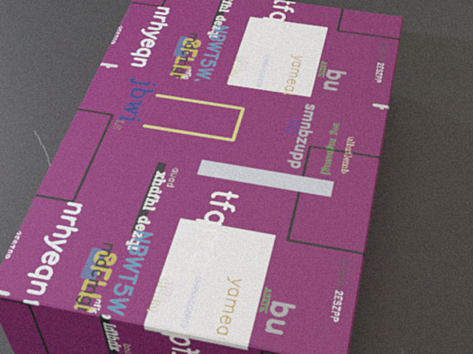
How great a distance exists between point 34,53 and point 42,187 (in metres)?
0.178

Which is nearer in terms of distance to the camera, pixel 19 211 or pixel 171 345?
pixel 171 345

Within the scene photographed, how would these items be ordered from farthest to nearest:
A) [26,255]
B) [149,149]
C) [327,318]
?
[149,149], [26,255], [327,318]

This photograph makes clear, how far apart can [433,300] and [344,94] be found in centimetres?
11.6

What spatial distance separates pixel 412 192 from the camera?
0.472 m

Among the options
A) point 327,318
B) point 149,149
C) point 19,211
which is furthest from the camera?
point 19,211

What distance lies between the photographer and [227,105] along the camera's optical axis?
0.436 m

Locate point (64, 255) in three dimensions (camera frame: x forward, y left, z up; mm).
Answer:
(376, 77, -35)

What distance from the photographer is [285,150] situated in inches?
16.34

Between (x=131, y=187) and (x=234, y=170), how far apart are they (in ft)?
0.165

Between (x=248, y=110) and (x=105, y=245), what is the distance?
0.349 ft

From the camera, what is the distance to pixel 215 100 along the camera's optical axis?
438mm

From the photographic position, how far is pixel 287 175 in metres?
0.404

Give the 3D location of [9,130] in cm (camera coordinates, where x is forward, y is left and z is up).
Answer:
(50.7, 13.7, 2.8)

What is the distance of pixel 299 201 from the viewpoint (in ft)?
1.292

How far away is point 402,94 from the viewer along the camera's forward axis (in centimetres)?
52.2

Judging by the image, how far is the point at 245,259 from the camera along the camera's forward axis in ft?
1.225

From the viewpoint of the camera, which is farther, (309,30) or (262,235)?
(309,30)

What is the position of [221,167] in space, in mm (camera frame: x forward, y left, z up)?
(408, 7, 4)

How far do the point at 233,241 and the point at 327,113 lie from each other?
0.306ft

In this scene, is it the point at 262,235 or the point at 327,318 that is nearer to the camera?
the point at 327,318

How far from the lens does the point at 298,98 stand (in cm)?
43.8

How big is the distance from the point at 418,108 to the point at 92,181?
0.709 ft
